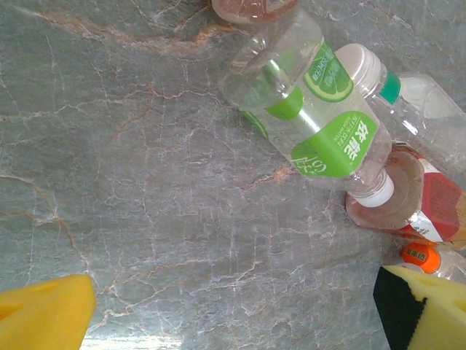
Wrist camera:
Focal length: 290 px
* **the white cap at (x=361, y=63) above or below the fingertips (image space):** Above.
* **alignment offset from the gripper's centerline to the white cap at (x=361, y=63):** 8.8 centimetres right; 5.6 centimetres up.
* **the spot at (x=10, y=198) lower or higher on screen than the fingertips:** Higher.
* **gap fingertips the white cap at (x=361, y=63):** 17.7 centimetres.
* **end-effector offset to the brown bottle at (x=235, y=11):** 0.0 centimetres right; 8.6 centimetres up; 12.7 centimetres forward.
